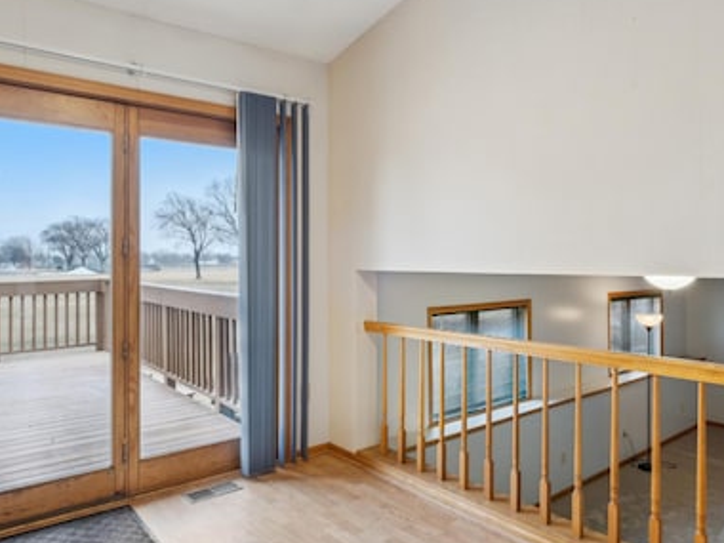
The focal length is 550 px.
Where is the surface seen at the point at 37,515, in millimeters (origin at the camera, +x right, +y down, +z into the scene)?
(-1588, 1192, 2690)

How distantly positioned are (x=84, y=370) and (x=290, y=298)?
1.20 m

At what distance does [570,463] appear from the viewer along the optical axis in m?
5.39

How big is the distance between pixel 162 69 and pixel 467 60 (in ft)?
5.33

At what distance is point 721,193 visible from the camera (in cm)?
192

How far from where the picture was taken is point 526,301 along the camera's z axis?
4968 millimetres

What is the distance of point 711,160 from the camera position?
1.94m

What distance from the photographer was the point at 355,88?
11.5ft

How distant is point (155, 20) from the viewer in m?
2.93

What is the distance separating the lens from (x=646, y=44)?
2.12 metres

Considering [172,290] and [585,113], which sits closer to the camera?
[585,113]

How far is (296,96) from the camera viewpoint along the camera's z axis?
11.5ft

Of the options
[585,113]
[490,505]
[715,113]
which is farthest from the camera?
[490,505]

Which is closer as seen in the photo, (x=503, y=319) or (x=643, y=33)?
(x=643, y=33)

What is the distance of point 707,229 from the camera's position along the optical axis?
6.41 ft

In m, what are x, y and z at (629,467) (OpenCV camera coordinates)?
(2.97, 2.17, 6.07)

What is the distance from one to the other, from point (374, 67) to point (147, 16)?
1294mm

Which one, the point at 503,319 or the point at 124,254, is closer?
the point at 124,254

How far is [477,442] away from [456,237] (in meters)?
2.26

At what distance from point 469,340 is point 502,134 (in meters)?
1.07

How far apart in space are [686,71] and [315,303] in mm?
2420

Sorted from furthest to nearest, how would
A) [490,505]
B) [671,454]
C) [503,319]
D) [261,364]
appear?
1. [671,454]
2. [503,319]
3. [261,364]
4. [490,505]

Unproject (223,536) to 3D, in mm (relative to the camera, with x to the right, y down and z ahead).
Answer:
(-651, 1248, 2589)
